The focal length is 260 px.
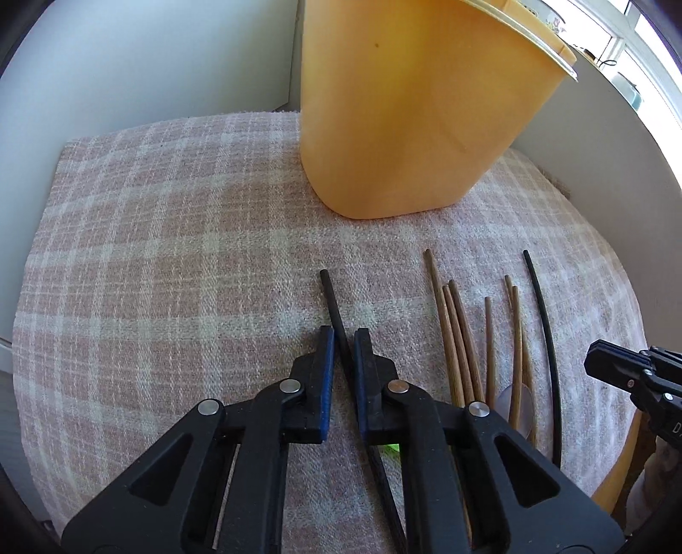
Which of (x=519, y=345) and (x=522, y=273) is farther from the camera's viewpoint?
(x=522, y=273)

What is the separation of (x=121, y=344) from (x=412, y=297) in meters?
0.156

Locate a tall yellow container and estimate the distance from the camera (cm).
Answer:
(409,111), 8.6 cm

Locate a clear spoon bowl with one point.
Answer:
[526,410]

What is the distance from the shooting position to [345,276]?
133 millimetres

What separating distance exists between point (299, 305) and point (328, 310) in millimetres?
14

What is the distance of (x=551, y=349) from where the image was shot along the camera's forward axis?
0.131m

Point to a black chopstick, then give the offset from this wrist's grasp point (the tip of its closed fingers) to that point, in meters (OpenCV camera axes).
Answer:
[331, 298], offset (-0.004, -0.023, -0.006)

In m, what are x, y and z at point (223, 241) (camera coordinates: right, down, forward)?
(-0.063, -0.017, 0.128)

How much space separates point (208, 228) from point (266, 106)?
1.044 ft

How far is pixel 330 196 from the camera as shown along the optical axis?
141 mm

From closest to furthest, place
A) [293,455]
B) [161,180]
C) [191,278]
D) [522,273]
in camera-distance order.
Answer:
1. [293,455]
2. [191,278]
3. [161,180]
4. [522,273]

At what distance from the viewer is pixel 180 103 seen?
0.668 ft

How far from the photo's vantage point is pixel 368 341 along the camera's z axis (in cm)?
10.3

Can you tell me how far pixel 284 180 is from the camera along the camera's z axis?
15.3 centimetres

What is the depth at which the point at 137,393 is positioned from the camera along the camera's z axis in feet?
0.287

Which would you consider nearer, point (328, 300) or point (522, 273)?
point (328, 300)

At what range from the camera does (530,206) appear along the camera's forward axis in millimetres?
197

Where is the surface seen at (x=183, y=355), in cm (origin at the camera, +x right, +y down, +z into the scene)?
(-7.3, 3.8, 10.1)

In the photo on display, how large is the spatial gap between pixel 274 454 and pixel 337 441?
2.28 inches
